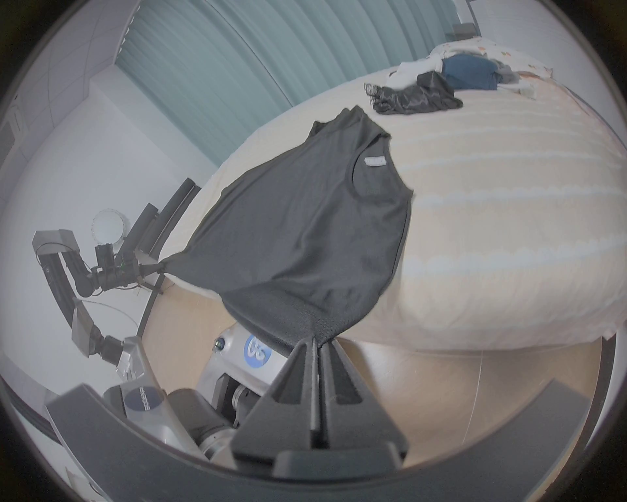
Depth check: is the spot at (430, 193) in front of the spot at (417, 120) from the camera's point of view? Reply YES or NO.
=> YES
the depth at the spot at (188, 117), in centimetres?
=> 154 centimeters
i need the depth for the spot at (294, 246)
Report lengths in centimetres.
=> 21 centimeters
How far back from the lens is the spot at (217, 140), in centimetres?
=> 189 centimeters
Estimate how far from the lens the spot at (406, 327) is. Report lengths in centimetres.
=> 16 centimeters
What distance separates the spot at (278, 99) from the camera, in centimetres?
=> 134 centimeters
